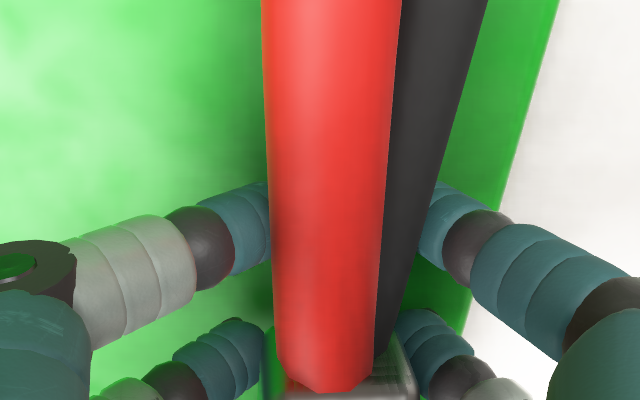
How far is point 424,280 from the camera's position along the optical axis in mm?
136

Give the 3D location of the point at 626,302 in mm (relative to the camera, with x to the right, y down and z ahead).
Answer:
(42, 14, 72)

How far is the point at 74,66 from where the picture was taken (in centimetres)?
11.0

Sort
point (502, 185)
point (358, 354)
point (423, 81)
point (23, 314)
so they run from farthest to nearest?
point (502, 185), point (358, 354), point (423, 81), point (23, 314)

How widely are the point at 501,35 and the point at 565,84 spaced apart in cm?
2.7

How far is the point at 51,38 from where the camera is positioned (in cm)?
10.8

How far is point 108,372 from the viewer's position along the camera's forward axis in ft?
0.48

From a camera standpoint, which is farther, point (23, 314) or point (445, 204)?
point (445, 204)

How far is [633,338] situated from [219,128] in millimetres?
88

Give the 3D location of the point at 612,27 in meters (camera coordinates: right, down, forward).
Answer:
(0.067, -0.040, 0.119)

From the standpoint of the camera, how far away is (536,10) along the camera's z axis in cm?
10.8

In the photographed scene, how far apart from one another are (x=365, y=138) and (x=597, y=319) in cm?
4.2

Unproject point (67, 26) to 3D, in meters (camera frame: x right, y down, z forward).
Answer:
(-0.052, -0.036, 0.107)

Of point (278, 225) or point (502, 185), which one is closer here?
point (278, 225)

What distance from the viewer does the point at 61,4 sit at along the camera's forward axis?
0.344ft

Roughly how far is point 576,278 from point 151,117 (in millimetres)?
90

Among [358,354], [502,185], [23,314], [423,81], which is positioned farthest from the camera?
[502,185]

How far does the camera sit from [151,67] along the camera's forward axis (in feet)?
0.36

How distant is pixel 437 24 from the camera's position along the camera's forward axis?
0.263 ft

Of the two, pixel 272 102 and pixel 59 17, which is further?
pixel 59 17

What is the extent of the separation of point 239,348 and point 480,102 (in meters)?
0.08

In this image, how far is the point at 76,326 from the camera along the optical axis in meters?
0.07
